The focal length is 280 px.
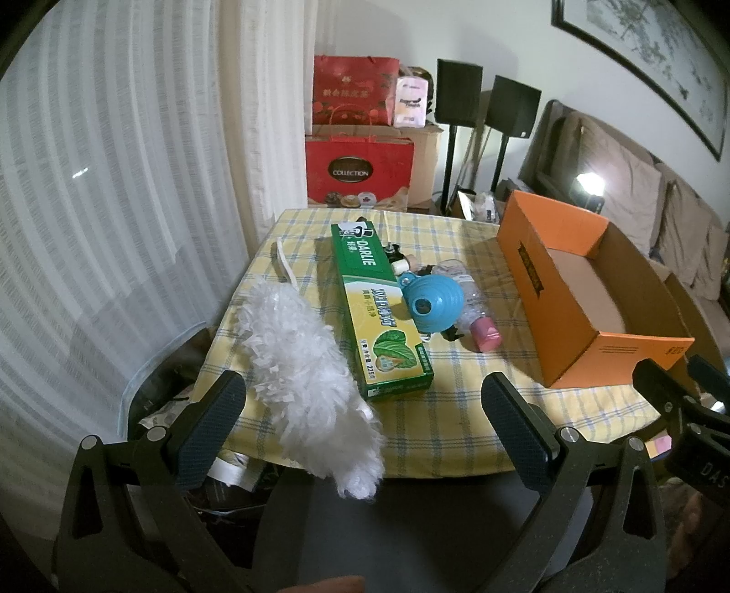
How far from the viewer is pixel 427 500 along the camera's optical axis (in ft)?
0.572

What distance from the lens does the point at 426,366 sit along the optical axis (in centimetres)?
21.7

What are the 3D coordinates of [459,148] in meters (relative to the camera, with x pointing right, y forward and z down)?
(0.415, 1.048, -0.628)

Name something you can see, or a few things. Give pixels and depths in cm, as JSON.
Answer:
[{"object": "long green Darlie toothpaste box", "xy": [378, 310], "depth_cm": 25.6}, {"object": "yellow checked tablecloth", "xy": [437, 419], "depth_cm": 22.1}, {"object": "orange cardboard box", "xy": [588, 292], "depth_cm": 35.1}, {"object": "pink cap", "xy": [486, 335], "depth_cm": 26.0}, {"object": "blue funnel", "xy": [431, 299], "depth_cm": 24.1}, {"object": "white fluffy duster", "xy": [310, 365], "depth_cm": 18.4}]

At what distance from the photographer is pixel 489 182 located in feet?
3.657

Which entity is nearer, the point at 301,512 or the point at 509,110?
the point at 301,512

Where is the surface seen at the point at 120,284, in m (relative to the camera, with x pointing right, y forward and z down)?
(-0.369, 0.313, -0.016)

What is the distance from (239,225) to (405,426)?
0.443 meters

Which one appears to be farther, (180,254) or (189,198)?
(180,254)

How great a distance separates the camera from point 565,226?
1.306 feet

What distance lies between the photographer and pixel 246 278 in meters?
0.346

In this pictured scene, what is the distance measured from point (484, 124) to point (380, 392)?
118.4 centimetres

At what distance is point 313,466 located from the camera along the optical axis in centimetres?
14.6

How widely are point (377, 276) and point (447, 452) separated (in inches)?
7.15

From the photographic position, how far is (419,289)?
25.6 cm

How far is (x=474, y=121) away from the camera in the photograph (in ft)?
2.372

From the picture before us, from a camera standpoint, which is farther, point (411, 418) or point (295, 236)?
point (295, 236)

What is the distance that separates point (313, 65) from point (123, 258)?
2.086 ft
